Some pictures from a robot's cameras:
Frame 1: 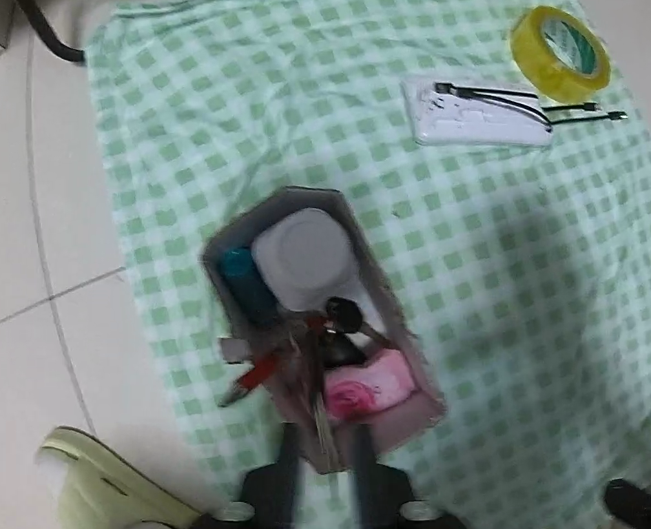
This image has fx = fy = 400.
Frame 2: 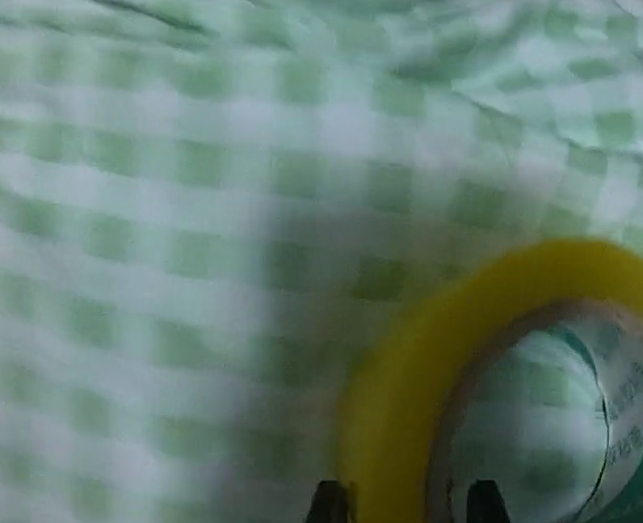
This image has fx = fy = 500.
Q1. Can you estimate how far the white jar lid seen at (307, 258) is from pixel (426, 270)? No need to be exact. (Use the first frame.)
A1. Estimated: 18 centimeters.

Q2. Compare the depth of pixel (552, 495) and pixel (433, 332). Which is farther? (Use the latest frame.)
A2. Pixel (552, 495) is the more distant one.

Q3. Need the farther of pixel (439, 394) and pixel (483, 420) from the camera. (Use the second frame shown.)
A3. Pixel (483, 420) is farther.

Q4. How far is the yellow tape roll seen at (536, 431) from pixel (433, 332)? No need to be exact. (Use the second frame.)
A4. They're about 7 centimeters apart.

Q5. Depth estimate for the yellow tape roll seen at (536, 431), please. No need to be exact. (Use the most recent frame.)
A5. 14 centimeters or so.

